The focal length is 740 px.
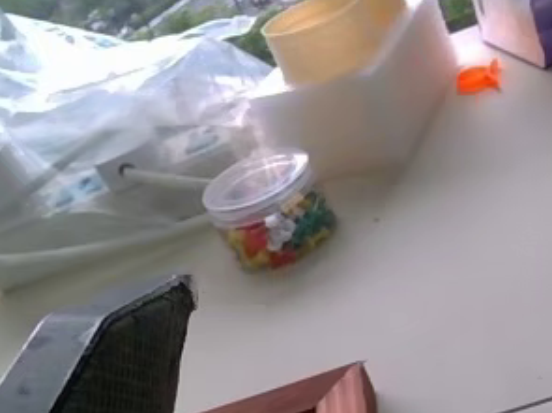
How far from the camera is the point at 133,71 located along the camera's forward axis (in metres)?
0.49

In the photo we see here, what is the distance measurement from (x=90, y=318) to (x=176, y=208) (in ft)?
1.34

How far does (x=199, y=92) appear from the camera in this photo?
1.620 feet

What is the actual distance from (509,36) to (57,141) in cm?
31.0

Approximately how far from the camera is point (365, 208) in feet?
1.34

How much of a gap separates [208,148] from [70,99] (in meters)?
0.09

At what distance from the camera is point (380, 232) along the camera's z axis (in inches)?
14.80

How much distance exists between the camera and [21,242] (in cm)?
49.7

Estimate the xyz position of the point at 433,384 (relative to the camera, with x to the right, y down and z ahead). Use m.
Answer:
(0.057, 0.065, 0.260)

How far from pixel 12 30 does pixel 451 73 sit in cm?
31.0

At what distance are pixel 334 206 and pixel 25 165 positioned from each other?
0.20m

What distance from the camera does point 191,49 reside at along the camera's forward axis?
495 mm

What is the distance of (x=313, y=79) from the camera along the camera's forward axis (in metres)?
0.44

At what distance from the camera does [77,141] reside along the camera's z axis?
0.48 meters

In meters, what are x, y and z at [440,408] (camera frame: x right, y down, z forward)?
(0.058, 0.071, 0.248)

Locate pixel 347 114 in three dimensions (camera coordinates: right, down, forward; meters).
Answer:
(0.043, -0.053, 0.437)

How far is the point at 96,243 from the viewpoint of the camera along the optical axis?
49.3cm
